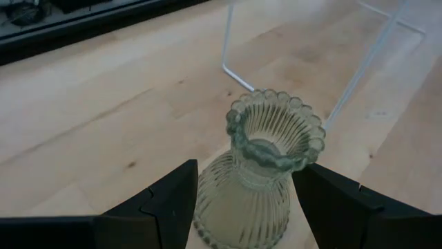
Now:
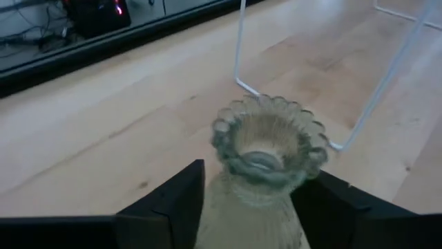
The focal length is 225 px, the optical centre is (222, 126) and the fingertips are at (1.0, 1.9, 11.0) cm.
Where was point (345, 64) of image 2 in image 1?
[326, 57]
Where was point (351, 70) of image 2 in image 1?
[331, 62]
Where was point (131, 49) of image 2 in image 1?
[118, 29]
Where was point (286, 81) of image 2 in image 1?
[271, 71]
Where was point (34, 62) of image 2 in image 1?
[16, 35]
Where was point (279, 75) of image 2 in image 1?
[265, 64]
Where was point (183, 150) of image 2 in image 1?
[170, 134]
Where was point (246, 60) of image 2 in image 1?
[234, 47]
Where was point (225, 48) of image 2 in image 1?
[213, 34]
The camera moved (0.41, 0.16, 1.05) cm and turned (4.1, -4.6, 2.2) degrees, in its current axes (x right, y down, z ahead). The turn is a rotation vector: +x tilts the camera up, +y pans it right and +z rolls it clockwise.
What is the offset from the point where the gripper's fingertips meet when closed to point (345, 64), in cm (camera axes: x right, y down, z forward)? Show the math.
Match in image 1: (326, 57)
Lens distortion: small
Corrected for the turn = (326, 57) rotated by (-4.1, 4.6, -2.2) degrees = (344, 68)
Shift in y = 68 − 64 = 4 px, too small to triangulate
Estimated depth ≈ 26.0 cm
Right of the camera ≈ 14.4 cm
Down from the camera ≈ -7.3 cm
From the fingertips = (right, down, depth) − fingertips = (14.4, -7.3, 26.0) − (1.0, 1.9, 11.0) = (13.4, -9.2, 15.0) cm
Between the fingers? no
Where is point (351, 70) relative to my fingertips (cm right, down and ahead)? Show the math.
Match in image 1: (331, 62)
Lens distortion: small
Corrected for the turn = (331, 62) rotated by (-4.1, 4.6, -2.2) degrees = (350, 72)
Shift in y = 72 − 70 = 2 px, too small to triangulate
Estimated depth ≈ 25.2 cm
Right of the camera ≈ 14.6 cm
Down from the camera ≈ -6.4 cm
From the fingertips = (right, down, depth) − fingertips = (14.6, -6.4, 25.2) − (1.0, 1.9, 11.0) = (13.6, -8.3, 14.2) cm
Between the fingers? no
